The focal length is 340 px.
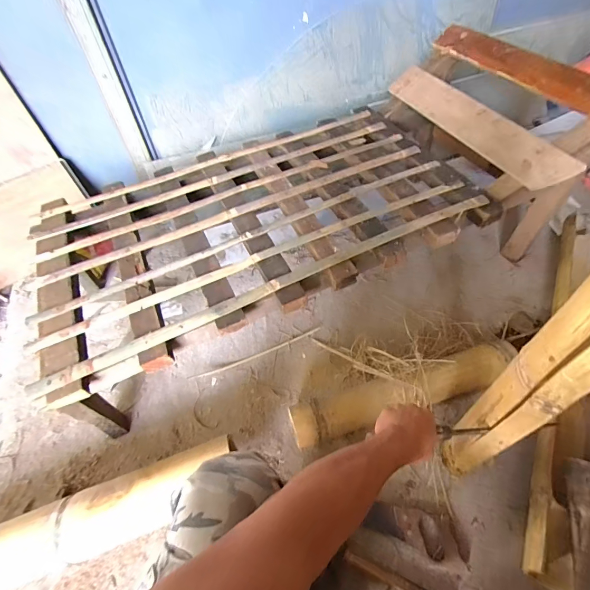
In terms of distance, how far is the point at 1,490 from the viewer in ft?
2.581

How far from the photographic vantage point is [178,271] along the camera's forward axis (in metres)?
1.184

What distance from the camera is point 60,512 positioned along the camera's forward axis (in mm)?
654

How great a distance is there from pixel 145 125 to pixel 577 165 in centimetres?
129.3

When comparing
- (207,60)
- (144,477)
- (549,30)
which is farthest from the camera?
(549,30)

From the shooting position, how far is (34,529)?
0.651m

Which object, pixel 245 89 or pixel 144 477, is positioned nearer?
pixel 144 477

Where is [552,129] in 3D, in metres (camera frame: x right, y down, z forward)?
(1.175, -0.758, 1.545)

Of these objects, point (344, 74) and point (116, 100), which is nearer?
point (116, 100)

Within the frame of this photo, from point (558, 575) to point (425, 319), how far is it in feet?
1.965

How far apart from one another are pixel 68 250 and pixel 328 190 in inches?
26.84

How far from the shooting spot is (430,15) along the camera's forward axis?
1.272m

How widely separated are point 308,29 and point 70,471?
151.2cm

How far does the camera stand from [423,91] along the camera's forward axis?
40.37 inches

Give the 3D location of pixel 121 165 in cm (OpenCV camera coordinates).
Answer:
(-71.4, -53.0, 138.9)

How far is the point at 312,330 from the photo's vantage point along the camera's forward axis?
40.34 inches

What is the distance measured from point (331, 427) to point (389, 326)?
1.242ft

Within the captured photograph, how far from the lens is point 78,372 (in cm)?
63.8

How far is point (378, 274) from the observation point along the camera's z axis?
114.4cm

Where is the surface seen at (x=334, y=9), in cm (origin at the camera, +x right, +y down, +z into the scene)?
(13.7, -97.8, 116.0)

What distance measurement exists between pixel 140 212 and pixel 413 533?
1011 mm

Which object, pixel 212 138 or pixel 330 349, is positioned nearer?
pixel 330 349

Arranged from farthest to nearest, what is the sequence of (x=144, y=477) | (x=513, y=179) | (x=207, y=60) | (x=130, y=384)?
(x=207, y=60), (x=130, y=384), (x=513, y=179), (x=144, y=477)
